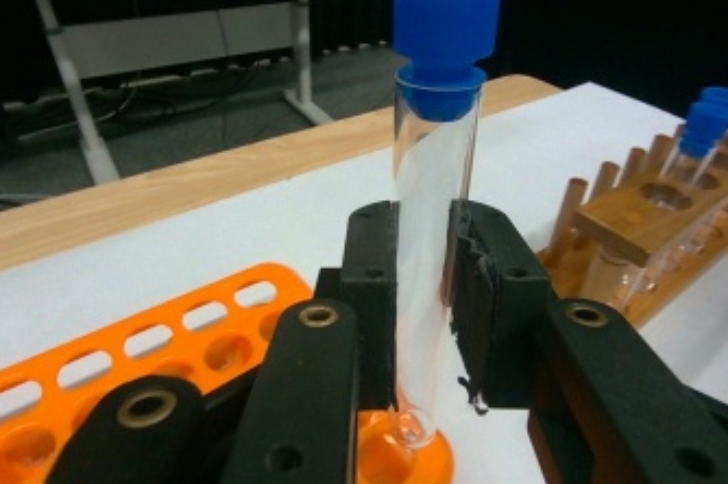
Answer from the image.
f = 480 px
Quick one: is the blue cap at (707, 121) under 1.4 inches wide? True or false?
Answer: true
